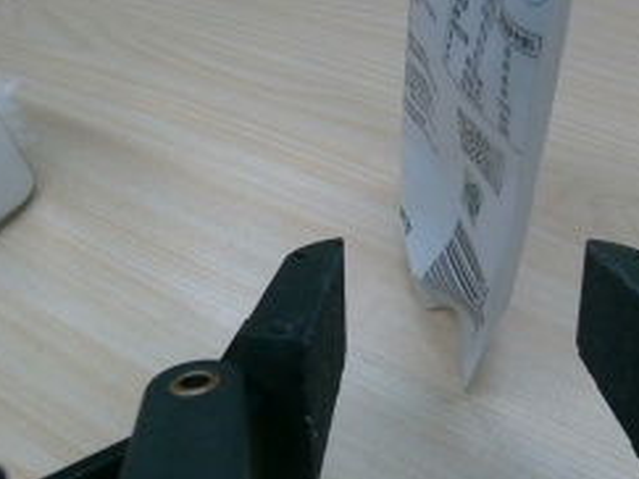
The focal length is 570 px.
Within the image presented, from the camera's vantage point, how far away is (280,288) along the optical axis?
87 millimetres

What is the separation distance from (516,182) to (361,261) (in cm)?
10.2

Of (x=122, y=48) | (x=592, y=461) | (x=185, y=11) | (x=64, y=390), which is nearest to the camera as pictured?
(x=592, y=461)

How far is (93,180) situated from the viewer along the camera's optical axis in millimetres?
259

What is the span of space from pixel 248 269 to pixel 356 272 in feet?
0.13

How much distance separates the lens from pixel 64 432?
0.588ft

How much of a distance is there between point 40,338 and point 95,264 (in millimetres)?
33

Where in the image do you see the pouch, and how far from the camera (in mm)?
[490,130], 123 mm

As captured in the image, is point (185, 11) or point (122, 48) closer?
point (122, 48)

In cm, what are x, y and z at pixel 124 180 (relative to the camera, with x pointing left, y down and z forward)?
(8.0, -2.5, 25.8)

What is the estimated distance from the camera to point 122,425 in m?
0.18

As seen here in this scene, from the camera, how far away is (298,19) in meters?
0.35

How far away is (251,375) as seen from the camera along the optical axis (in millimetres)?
75

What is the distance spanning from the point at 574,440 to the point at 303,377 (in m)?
0.12

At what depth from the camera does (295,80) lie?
0.30 metres

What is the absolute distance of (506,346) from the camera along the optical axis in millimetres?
182

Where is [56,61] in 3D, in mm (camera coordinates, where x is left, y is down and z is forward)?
(137, -94, 331)

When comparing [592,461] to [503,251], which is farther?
[592,461]
